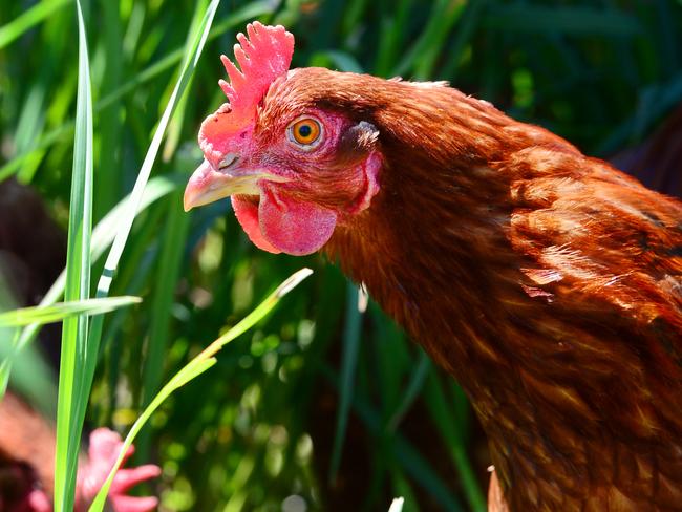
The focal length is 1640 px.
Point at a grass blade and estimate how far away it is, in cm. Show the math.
Position in the image: (346, 375)
Edge pixels: (334, 480), (355, 286)
Size in the image = sqrt((355 - 334)^2 + (480 - 286)^2) = 195 px
True size ≈ 9.2 cm
Depth = focal length * true size / size in the image = 1640 * 9.2 / 195 = 77.4 cm
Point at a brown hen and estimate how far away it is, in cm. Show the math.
Position in the image: (478, 262)
Edge pixels: (235, 52), (680, 439)
Size in the image = sqrt((680 - 235)^2 + (439 - 52)^2) = 590 px
True size ≈ 20.3 cm
Depth = focal length * true size / size in the image = 1640 * 20.3 / 590 = 56.4 cm
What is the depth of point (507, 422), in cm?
58.4
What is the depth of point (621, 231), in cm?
55.8
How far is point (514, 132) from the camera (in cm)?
57.6
